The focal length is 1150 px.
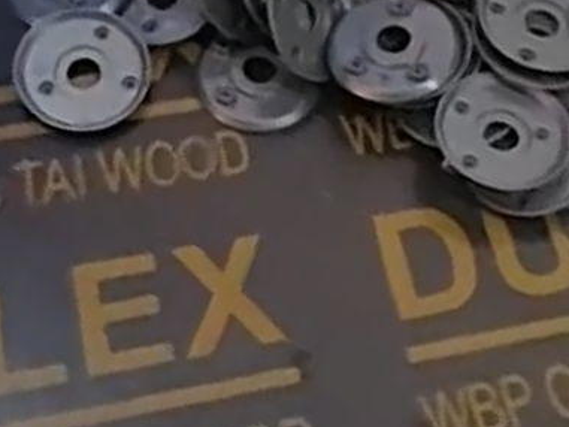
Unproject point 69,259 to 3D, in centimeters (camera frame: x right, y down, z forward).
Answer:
(-6.6, 1.4, 35.1)

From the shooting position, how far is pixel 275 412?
333 mm

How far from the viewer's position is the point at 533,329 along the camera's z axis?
35.4 cm

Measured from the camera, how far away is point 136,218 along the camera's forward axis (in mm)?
359

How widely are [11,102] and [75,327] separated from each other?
8.4cm

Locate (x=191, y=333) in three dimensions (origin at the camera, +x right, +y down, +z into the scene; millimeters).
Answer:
(-28, 36, 343)

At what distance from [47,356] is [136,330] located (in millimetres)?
27

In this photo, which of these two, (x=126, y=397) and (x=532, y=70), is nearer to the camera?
(x=126, y=397)

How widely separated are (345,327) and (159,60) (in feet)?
0.367

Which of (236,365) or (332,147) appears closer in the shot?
(236,365)

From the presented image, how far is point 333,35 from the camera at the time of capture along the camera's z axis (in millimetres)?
378

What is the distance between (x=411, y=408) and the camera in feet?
1.108

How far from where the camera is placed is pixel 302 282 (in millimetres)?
353

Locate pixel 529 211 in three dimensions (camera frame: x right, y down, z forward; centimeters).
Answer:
(7.8, -0.1, 36.7)

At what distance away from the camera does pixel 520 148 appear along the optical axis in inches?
14.32

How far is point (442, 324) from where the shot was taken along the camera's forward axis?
351mm

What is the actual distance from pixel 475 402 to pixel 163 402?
92 mm

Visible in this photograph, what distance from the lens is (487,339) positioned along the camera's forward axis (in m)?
0.351

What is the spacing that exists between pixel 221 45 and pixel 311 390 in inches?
4.77

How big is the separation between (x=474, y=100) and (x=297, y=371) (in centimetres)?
10.3
